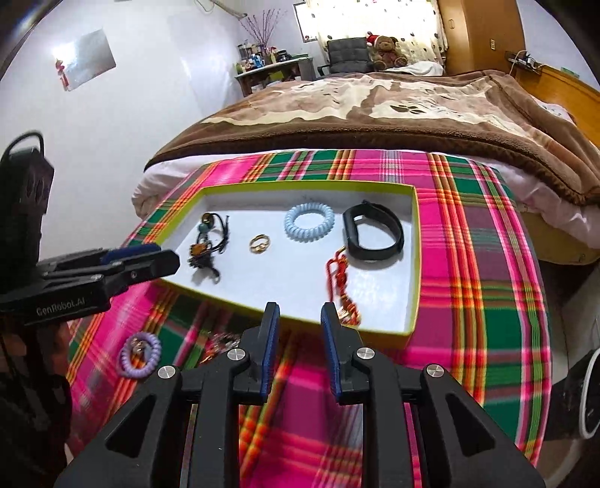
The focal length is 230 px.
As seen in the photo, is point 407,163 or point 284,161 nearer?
point 407,163

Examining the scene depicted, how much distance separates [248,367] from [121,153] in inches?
64.25

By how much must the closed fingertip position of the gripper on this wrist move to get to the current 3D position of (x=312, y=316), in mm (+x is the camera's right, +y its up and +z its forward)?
(10, -12, 42)

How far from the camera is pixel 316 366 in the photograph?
14.6cm

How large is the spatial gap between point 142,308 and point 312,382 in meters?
0.207

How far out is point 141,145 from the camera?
3.874 ft

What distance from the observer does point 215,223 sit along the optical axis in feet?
0.932

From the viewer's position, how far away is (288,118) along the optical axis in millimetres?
716

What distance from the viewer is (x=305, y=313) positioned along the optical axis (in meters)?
0.175

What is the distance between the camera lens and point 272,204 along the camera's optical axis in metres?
0.278

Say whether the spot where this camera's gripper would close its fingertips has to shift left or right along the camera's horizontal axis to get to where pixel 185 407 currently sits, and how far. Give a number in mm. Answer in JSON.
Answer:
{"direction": "left", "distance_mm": 41}

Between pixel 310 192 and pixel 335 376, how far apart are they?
20.9 cm

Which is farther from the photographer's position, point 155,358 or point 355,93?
point 355,93

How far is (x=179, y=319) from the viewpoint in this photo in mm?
198

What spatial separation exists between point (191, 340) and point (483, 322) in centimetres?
24.2

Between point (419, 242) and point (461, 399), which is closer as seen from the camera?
point (461, 399)

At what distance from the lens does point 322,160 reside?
0.330m

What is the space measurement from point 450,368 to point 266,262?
0.181 meters

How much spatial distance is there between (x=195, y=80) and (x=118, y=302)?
2047mm

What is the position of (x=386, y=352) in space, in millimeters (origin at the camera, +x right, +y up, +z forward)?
(60, -69, 139)

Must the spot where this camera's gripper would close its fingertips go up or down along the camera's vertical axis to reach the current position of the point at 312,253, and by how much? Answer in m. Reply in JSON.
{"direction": "up", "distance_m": 0.035}

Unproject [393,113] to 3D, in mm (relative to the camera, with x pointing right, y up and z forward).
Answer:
(310, 449, 607)

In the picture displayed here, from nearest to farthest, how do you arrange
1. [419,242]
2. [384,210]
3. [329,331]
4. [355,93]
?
1. [329,331]
2. [419,242]
3. [384,210]
4. [355,93]

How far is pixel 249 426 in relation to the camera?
124mm

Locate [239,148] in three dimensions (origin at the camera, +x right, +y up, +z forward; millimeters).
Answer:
(-156, 274, 552)

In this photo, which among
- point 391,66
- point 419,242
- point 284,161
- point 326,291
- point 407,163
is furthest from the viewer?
point 391,66

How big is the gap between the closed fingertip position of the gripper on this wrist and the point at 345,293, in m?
0.054
